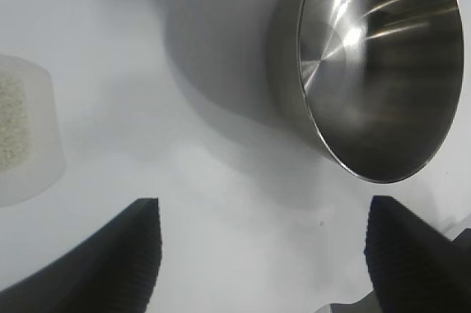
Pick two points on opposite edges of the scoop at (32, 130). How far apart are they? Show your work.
Actual size ≈ 8.8 cm
Opposite edges: (32, 63), (32, 196)
Apparent size = 196 − 63 = 133 px
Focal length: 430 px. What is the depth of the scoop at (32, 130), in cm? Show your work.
Depth = focal length × actual size / apparent size = 430 × 8.8 / 133 = 28.5 cm
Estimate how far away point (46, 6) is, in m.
0.284
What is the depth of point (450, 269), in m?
0.081
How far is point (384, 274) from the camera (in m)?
0.110
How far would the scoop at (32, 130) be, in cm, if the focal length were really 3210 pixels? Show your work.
Depth = focal length × actual size / apparent size = 3210 × 8.8 / 133 = 212.4 cm
